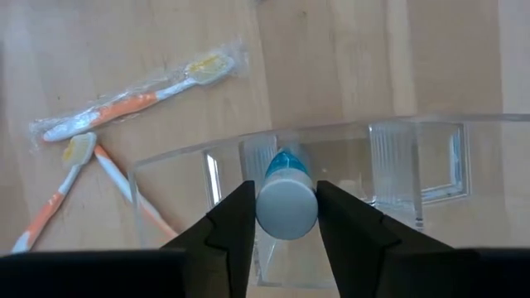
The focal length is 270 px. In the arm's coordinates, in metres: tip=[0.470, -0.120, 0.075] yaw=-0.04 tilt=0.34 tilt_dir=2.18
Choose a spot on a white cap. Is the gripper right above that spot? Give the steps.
White cap: pixel (286, 206)
Spot straight below the gripper: (289, 192)
Gap right in the picture ≈ 0.001 m
Gap up in the picture ≈ 0.001 m
Picture right, in the arm's axes = (cos(yaw), sin(yaw)) = (cos(-0.04), sin(-0.04)) = (0.999, -0.040)
Picture up, in the arm's axes = (-sin(yaw), cos(yaw)) = (0.040, 0.999)
Move = gap right × picture right + gap up × picture up = 0.001 × (0.999, -0.040) + 0.001 × (0.040, 0.999) = (0.001, 0.001) m
Target = tip + move = (0.470, -0.120) + (0.001, 0.001) = (0.471, -0.119) m
Distance to move = √(0.001² + 0.001²) = 0.001 m
Lined up (within 0.02 m)? 0.001 < 0.02, so yes
